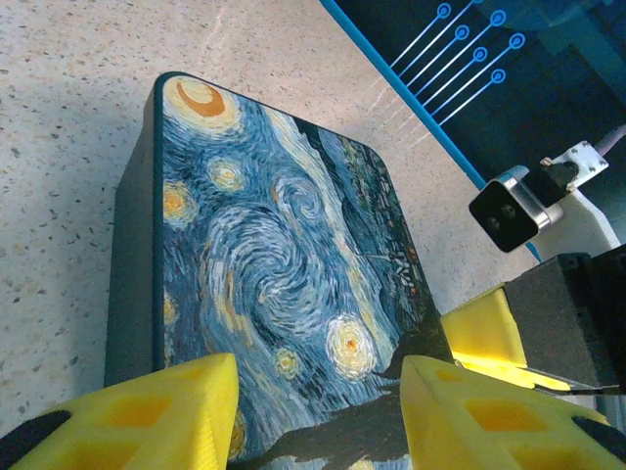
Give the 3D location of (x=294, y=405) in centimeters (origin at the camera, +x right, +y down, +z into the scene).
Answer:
(-0.5, 5.1, 11.3)

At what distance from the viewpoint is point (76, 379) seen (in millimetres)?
146

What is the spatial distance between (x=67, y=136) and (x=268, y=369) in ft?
0.539

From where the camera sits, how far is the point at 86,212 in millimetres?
180

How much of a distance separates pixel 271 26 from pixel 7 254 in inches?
12.80

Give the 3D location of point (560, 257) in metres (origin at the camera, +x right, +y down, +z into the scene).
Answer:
(0.122, 0.011, 0.186)

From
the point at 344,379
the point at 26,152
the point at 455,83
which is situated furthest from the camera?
the point at 455,83

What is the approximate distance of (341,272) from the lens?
153 millimetres

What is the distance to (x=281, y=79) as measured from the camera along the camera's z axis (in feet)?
1.125

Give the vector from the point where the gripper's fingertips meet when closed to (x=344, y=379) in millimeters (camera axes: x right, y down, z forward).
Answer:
(9, 15, 35)

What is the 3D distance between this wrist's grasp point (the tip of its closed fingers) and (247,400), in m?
0.026

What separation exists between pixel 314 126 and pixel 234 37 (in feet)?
0.637

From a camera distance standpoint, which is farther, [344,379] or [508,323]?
[508,323]

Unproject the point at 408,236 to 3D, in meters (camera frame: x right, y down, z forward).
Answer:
(0.049, 0.001, 0.196)

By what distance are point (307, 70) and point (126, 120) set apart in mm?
216

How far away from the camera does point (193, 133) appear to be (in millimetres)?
142

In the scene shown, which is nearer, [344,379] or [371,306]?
[344,379]

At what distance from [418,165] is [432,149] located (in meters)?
0.067

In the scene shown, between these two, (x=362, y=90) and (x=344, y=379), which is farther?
(x=362, y=90)

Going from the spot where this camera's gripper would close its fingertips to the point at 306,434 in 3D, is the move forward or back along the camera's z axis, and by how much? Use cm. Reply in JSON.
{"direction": "forward", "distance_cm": 1.8}

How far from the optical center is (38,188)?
0.565 ft

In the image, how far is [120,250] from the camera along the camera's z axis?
15.8cm

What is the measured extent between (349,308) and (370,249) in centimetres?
3.6

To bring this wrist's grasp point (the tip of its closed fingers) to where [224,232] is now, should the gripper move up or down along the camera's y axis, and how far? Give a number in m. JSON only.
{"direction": "up", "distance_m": 0.035}

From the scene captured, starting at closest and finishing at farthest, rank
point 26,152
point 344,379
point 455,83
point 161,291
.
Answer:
point 161,291
point 344,379
point 26,152
point 455,83

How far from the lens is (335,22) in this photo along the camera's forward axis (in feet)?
1.623

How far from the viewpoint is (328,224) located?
0.532 ft
